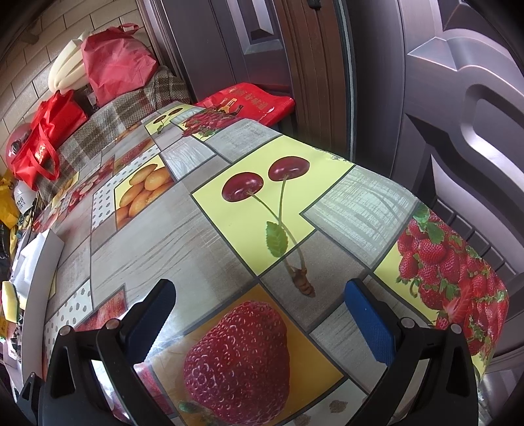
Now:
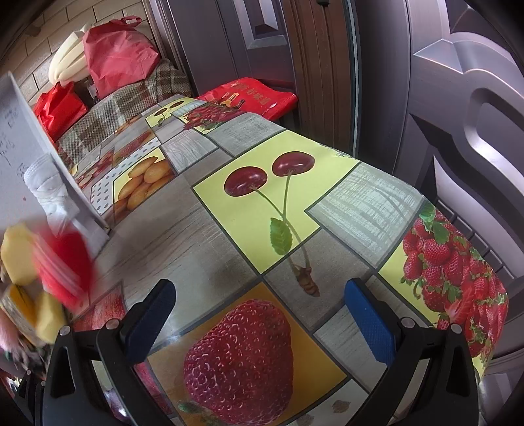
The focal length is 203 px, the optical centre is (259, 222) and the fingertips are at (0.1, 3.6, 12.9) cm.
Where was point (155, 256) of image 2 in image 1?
[156, 261]
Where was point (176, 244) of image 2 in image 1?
[176, 249]
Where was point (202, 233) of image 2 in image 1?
[201, 238]
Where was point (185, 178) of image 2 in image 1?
[184, 185]
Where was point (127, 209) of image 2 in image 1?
[129, 216]
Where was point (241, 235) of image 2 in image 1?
[238, 238]
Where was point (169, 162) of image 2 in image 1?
[168, 169]
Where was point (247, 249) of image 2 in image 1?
[243, 252]
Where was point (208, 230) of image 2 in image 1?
[207, 235]
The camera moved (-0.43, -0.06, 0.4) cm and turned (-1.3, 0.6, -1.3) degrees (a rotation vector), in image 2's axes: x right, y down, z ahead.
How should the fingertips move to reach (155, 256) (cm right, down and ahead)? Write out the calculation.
Match in image 1: (156, 261)
Lens distortion: too large to triangulate
Depth by eye ~ 15.4 cm
Right of the camera ~ -8.8 cm
Down from the camera ~ 2.9 cm
Offset = (right, down, depth) - fingertips = (-8.8, 2.9, 15.4) - (0.1, 3.6, 12.9) = (-8.9, -0.7, 2.5) cm
Between the fingers? no
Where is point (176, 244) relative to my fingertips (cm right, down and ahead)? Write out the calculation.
Match in image 1: (176, 249)
Lens distortion: small
Without the rotation = (176, 249) rotated by (1.3, -0.6, 1.3) degrees = (173, 243)
Parallax in x = 173 - 176 = -3 px, too small to triangulate
Depth by eye ~ 15.6 cm
Right of the camera ~ -6.8 cm
Down from the camera ~ 1.8 cm
Offset = (right, down, depth) - fingertips = (-6.8, 1.8, 15.6) - (0.1, 3.6, 12.9) = (-6.9, -1.8, 2.7) cm
Between the fingers? no
